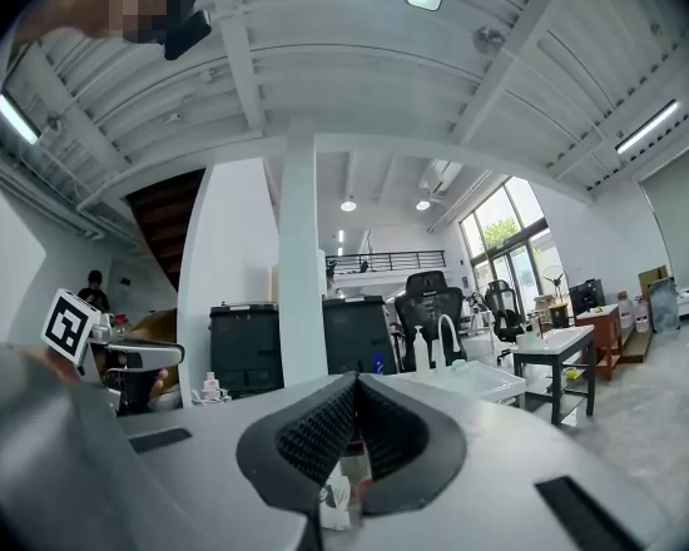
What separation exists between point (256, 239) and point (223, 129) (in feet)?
5.125

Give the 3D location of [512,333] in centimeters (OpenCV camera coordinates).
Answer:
(222.9, 77.5, 192.4)

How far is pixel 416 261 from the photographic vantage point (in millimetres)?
7256

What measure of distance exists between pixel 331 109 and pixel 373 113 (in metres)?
0.394

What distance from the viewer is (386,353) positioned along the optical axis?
125.8cm

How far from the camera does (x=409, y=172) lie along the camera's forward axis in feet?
19.722

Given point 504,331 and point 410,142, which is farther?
point 504,331

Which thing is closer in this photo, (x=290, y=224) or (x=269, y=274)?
(x=290, y=224)

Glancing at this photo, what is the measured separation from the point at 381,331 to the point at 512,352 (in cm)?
105.0

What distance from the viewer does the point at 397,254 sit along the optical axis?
7314mm

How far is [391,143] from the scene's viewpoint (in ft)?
5.019

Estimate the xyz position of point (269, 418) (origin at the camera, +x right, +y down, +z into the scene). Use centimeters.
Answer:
(-3.1, 5.7, 6.3)

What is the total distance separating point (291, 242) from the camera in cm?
107.0

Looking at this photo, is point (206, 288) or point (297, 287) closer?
point (297, 287)

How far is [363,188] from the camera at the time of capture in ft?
22.642

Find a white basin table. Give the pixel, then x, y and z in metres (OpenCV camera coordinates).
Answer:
(484, 387), at (0.649, 0.528, 0.678)

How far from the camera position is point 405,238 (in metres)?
7.489

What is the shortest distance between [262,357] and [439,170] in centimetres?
652.0
